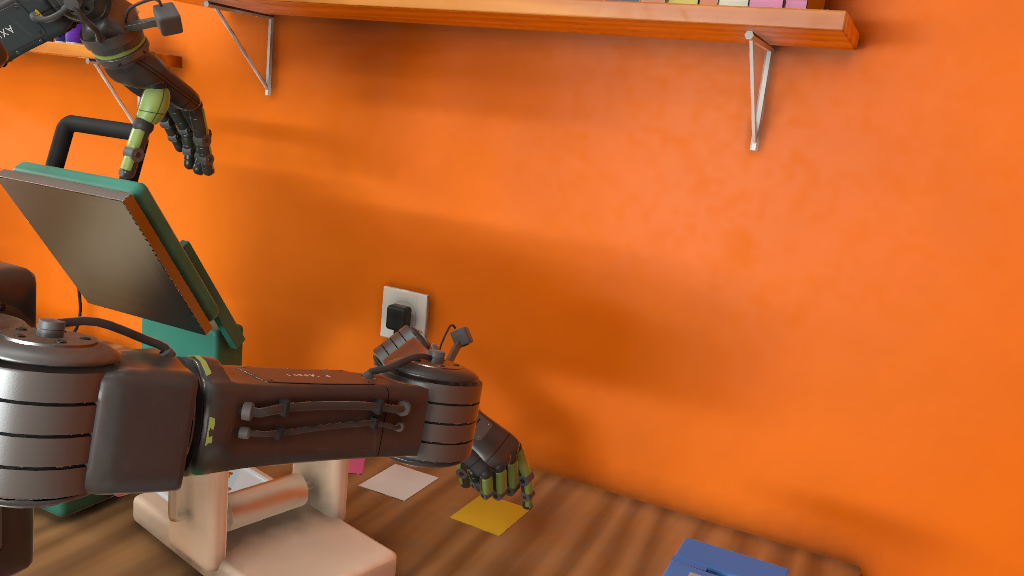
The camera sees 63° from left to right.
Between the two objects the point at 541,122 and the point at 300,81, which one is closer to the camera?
the point at 541,122

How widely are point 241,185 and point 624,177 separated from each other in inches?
27.38

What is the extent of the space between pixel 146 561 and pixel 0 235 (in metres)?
1.153

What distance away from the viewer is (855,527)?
108.2 cm

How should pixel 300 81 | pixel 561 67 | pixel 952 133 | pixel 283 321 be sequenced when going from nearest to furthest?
1. pixel 952 133
2. pixel 561 67
3. pixel 300 81
4. pixel 283 321

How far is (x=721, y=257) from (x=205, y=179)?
3.017 feet

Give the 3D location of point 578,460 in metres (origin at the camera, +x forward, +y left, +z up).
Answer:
(1.244, -0.099, -0.257)

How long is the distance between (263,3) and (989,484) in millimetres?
1148

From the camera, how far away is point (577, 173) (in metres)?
1.180

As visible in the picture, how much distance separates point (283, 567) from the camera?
0.881 meters

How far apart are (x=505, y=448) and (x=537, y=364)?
0.763 feet

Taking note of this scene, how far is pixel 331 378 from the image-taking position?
2.194 ft

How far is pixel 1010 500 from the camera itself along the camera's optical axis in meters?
0.999

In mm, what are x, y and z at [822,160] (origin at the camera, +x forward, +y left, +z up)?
(1036, -385, 158)

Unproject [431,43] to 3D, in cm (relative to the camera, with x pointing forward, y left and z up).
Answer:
(125.1, 12.0, 36.6)

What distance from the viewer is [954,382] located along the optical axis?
1007 mm

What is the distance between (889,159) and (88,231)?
1.013 meters

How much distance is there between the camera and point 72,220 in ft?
3.577

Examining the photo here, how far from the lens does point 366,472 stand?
1.202 meters

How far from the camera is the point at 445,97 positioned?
4.115ft

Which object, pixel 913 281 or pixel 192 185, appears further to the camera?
pixel 192 185

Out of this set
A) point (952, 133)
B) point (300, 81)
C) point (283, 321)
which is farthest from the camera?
point (283, 321)

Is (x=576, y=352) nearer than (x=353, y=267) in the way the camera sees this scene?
Yes
